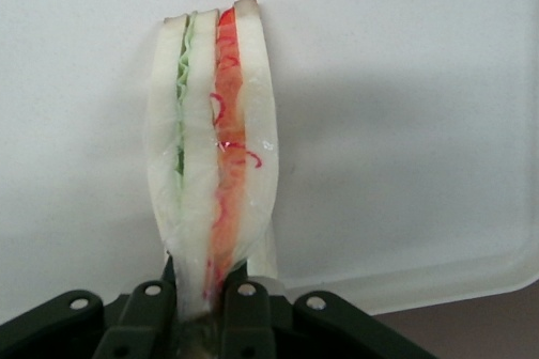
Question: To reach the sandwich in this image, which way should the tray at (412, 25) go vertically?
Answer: down

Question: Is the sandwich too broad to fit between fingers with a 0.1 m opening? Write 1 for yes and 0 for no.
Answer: 0

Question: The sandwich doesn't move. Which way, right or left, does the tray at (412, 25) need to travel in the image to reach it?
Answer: left

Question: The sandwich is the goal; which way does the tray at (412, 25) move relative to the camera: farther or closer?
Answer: closer

